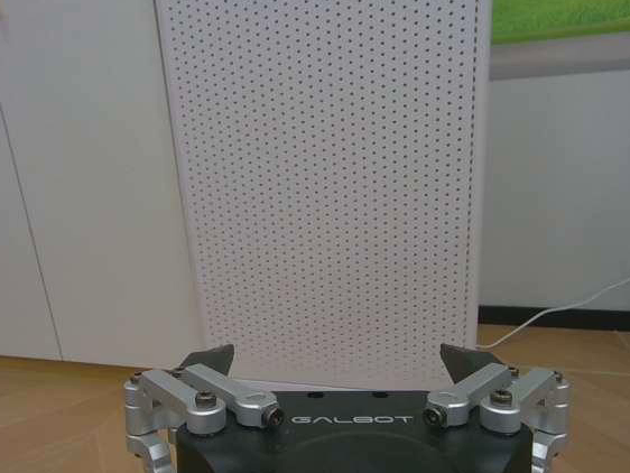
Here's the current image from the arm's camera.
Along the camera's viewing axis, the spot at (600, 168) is 111.2 cm out.
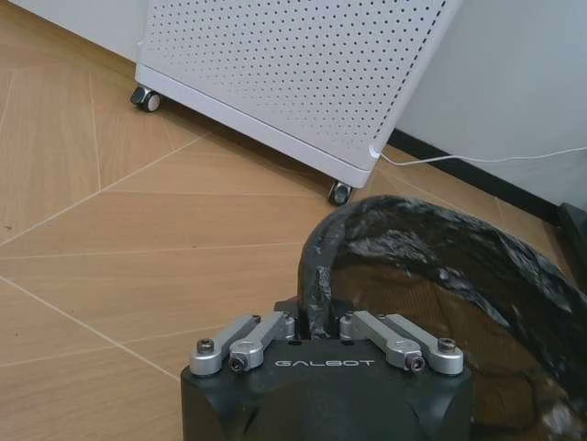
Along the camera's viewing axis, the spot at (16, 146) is 57.1 cm out.
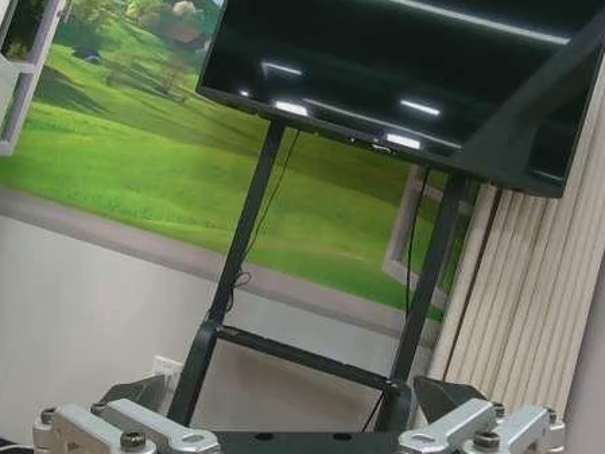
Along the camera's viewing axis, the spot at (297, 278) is 152.2 cm out.
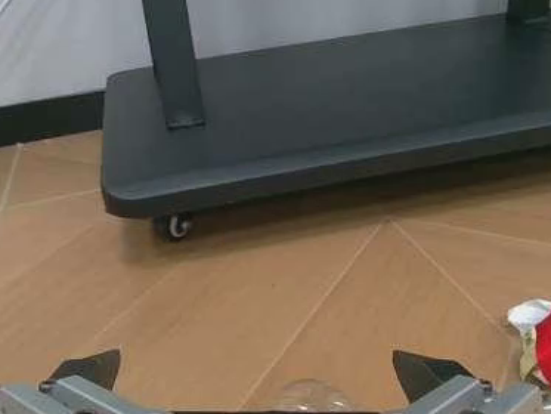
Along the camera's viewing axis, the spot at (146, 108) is 64.6 cm out.
